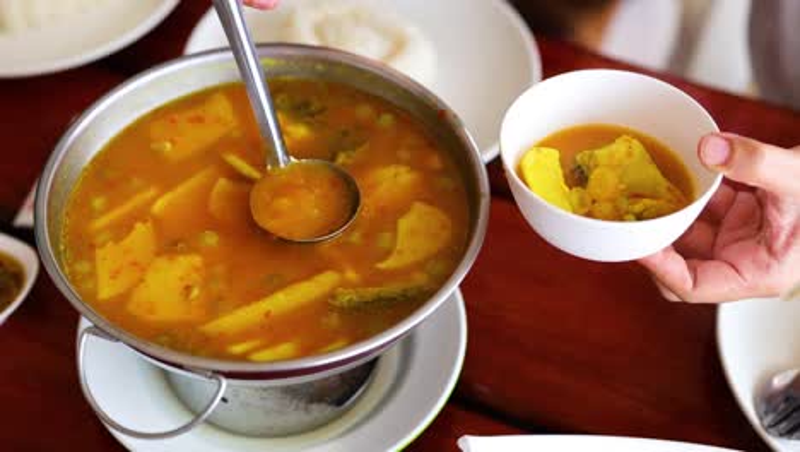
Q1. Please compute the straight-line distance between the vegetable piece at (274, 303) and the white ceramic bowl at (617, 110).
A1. around 22.2 cm

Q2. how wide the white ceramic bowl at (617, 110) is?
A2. around 11.9 cm

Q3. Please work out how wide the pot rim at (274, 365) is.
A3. around 22.2 cm

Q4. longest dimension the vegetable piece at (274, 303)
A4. around 7.9 cm

